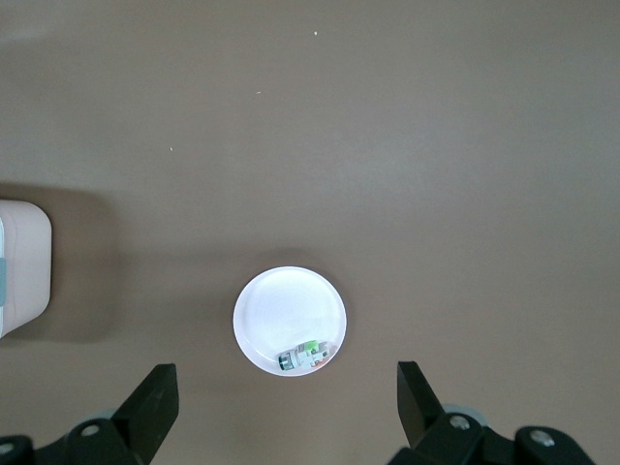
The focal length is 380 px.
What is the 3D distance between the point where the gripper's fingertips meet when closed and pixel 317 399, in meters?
0.526

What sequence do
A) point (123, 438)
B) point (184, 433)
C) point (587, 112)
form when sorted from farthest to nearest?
point (184, 433), point (587, 112), point (123, 438)

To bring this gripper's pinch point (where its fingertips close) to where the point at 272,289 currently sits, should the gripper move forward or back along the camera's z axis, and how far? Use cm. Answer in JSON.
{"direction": "forward", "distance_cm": 45.6}

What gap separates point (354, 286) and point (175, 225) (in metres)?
0.311

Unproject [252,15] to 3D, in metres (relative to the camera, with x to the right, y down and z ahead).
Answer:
(-0.094, -0.343, 0.585)

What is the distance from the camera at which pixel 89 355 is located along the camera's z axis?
2.092 feet

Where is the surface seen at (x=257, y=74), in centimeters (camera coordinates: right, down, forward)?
(-8.7, -25.4, 59.3)

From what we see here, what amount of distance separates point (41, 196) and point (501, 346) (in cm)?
80.8

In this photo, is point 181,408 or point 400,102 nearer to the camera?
point 400,102

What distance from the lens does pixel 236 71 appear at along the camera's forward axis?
59.3 centimetres

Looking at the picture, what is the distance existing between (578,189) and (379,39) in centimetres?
40.3

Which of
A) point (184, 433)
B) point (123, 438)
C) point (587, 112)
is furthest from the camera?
point (184, 433)

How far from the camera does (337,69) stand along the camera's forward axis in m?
0.591

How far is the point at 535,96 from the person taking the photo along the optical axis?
0.591m

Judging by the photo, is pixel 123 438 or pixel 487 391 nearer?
pixel 123 438

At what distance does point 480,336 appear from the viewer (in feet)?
2.057

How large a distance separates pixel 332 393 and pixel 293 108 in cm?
47.9

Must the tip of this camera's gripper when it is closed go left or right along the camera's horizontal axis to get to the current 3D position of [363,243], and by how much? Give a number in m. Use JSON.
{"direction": "right", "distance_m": 0.095}

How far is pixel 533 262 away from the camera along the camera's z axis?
24.20 inches

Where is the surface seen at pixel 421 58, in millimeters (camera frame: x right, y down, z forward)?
(173, -277, 588)

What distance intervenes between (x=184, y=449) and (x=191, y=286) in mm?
293

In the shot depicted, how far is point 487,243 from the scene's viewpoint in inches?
24.13

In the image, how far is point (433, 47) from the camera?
0.586 m

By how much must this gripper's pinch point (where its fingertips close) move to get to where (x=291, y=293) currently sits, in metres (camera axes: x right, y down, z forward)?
(-0.024, 0.038, 0.456)

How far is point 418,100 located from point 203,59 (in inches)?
13.70

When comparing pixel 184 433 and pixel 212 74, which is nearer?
pixel 212 74

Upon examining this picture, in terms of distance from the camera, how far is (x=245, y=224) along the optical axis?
0.615 meters
